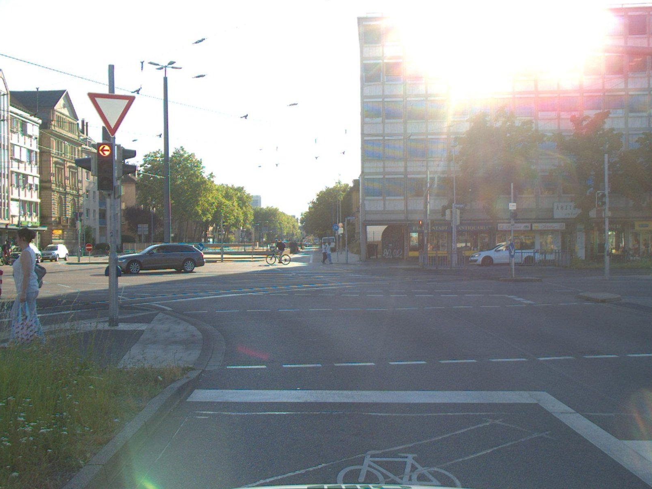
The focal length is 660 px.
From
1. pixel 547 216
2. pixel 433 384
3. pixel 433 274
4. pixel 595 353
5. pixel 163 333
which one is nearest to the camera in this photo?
pixel 433 384

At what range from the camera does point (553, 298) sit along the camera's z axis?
17388mm

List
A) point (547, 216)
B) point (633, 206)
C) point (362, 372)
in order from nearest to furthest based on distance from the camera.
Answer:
point (362, 372) → point (633, 206) → point (547, 216)

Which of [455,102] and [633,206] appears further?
[455,102]

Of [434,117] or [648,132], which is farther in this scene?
[434,117]

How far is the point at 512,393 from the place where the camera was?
22.2 feet

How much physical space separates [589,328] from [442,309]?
386 cm

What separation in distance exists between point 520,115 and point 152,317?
4733cm

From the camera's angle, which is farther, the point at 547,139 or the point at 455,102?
the point at 455,102

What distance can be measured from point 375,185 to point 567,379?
159ft

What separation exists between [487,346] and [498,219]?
4477 cm

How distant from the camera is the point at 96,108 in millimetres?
11574

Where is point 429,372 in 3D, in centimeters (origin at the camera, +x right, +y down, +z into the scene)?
(124, 145, 787)

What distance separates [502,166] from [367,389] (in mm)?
50260

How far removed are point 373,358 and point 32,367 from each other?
4.59m

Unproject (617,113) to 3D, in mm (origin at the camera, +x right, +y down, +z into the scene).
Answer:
(24714, -10551, 55804)

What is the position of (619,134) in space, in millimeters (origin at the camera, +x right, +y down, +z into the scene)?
(21226, -7602, 47568)

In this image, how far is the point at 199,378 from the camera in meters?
7.34

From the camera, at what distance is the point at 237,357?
8666 millimetres

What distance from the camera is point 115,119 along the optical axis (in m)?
11.7

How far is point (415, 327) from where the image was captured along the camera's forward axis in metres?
11.9

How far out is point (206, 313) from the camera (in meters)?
14.1

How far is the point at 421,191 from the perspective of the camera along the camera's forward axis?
55410 millimetres
